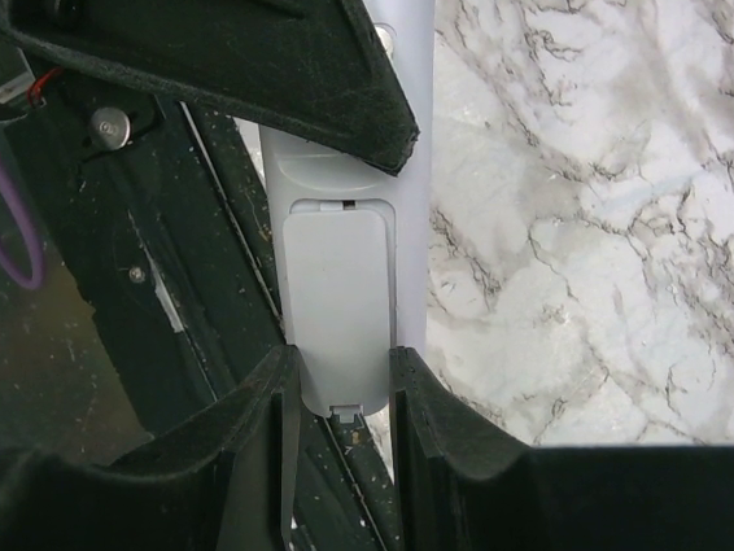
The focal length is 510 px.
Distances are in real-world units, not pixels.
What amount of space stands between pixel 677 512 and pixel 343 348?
11.5cm

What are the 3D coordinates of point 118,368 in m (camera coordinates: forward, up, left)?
(0.364, -0.067, 0.179)

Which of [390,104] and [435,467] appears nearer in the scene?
[435,467]

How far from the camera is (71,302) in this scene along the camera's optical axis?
1.197ft

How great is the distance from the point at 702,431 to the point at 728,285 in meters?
0.094

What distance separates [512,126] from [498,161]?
2.3cm

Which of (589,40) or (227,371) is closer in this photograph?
(589,40)

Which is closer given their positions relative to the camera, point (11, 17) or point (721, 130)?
point (11, 17)

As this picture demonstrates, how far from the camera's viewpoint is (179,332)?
35.7 cm

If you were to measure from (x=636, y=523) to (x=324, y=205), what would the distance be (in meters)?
0.110

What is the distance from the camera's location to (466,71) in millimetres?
322

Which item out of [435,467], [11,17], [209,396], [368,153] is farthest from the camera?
[209,396]

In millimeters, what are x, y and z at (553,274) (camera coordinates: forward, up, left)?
(324, 1, -119)

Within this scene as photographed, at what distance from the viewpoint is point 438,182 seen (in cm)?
32.9

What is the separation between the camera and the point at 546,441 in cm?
33.1

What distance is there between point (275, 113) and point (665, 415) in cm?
32.5

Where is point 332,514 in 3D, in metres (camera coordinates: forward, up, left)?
(0.356, -0.170, 0.025)

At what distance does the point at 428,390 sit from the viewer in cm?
10.1

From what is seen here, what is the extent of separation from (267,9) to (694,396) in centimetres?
34.1

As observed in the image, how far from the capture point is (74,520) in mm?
35

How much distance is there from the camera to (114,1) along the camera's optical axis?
0.098 meters

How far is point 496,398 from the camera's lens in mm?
335

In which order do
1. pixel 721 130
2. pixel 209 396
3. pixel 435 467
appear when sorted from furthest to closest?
pixel 209 396
pixel 721 130
pixel 435 467
